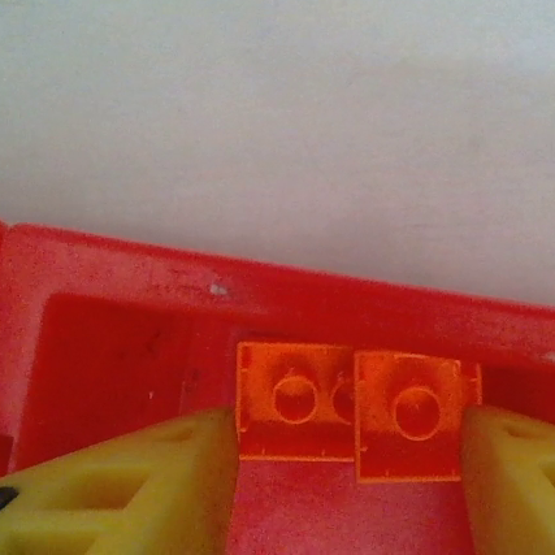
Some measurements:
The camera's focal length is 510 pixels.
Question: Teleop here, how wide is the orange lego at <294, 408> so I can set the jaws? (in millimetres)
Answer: 31 mm.

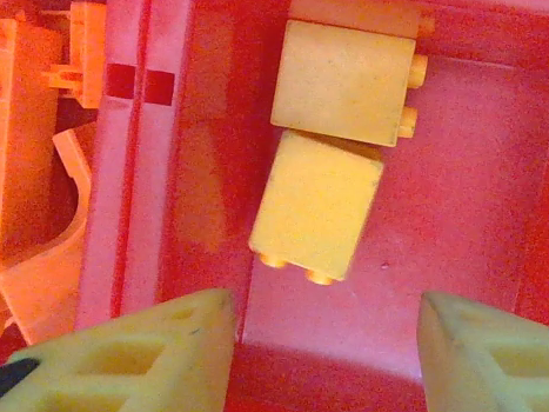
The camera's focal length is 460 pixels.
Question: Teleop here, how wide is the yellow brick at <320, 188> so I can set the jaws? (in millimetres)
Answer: 31 mm.

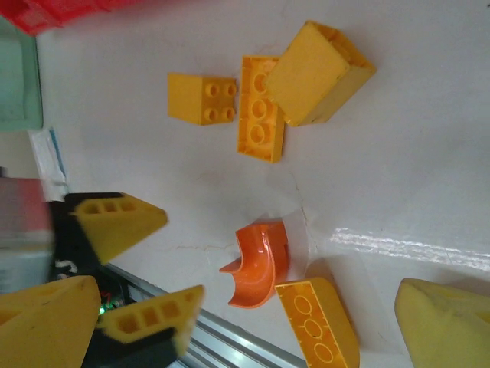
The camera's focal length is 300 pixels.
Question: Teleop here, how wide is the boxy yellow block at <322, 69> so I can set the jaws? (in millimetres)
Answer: 49 mm.

